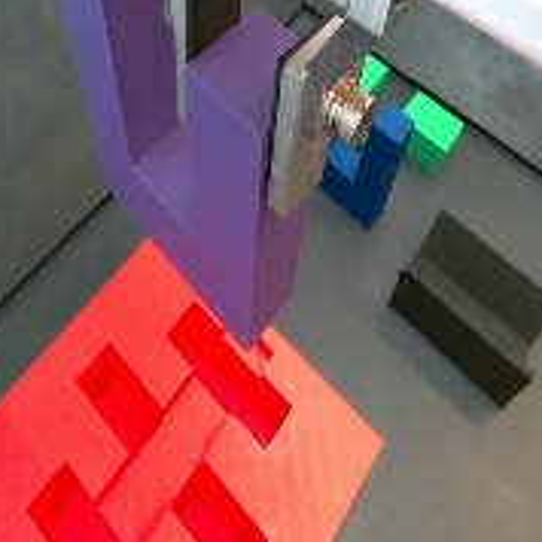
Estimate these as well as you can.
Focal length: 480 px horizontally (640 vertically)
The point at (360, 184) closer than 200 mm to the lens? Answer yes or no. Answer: No.
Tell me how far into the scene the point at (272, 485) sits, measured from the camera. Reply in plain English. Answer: It's roughly 348 mm from the lens.
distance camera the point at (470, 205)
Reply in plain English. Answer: Approximately 553 mm.
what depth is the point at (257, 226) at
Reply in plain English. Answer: I'd estimate 155 mm.
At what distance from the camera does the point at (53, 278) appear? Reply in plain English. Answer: Roughly 450 mm from the viewpoint.
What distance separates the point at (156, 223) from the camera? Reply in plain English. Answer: Close to 216 mm.
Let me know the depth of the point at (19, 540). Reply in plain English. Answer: 309 mm from the camera.
